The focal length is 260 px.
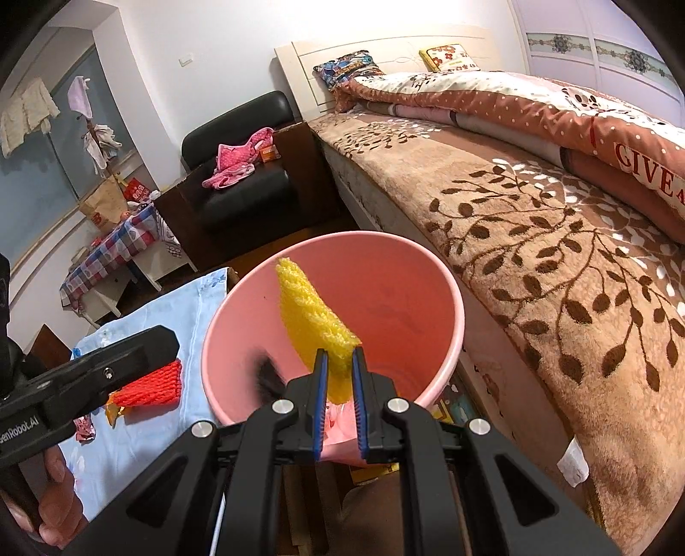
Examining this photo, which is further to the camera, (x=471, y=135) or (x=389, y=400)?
(x=471, y=135)

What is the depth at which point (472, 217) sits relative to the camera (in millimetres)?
268

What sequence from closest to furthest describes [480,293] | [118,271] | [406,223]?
[480,293] → [406,223] → [118,271]

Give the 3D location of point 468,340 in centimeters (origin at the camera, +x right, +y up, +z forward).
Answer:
(16.8, -6.5, 31.5)

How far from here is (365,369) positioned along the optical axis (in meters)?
0.101

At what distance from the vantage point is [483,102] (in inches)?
13.49

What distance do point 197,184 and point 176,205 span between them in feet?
0.715

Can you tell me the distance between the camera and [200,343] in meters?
0.265

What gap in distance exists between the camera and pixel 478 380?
32.8 cm

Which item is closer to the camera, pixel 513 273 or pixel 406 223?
pixel 513 273

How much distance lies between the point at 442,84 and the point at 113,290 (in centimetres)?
233.1

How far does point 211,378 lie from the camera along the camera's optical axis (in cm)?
18.8

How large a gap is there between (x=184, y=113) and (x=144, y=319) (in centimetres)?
180.9

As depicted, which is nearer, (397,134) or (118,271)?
(397,134)

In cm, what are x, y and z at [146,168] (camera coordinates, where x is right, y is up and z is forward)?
(-153.2, 96.2, 148.8)

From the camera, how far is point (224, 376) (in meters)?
0.207

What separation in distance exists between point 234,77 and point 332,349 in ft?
6.602

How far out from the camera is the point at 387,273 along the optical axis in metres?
0.278

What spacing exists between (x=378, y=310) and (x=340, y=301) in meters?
0.049

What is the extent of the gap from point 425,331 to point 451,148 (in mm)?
354

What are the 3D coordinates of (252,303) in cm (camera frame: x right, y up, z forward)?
(-9.4, -1.3, 27.1)

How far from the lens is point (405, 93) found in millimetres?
662

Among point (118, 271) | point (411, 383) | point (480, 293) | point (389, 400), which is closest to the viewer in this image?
point (389, 400)
